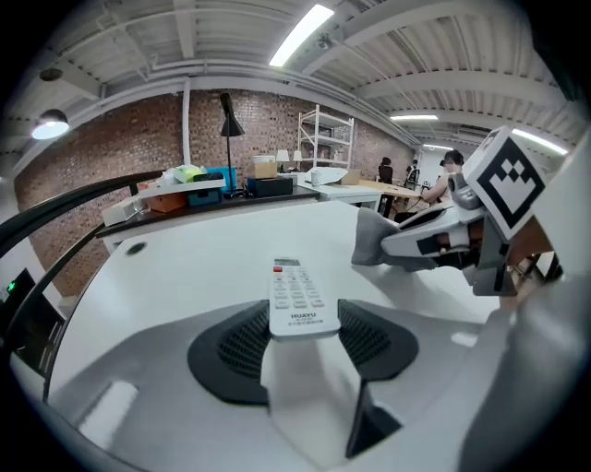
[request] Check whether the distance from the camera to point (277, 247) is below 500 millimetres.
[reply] yep
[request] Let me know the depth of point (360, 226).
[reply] 187 millimetres
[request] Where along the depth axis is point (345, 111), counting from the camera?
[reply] 2618 millimetres
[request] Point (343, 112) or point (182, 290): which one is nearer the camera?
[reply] point (182, 290)
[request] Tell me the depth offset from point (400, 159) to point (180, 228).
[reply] -4020 millimetres
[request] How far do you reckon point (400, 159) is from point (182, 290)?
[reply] 6561 millimetres
